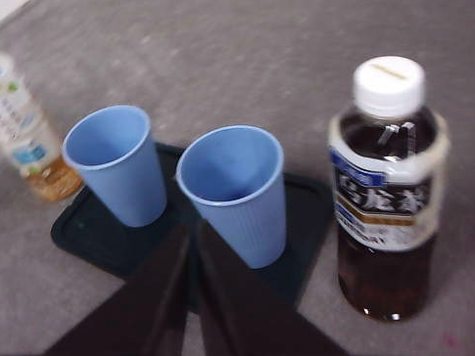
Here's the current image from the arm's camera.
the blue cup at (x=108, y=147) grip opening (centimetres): 7.2
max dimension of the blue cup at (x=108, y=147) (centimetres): 11.9
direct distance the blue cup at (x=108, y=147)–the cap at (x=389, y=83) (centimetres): 29.3
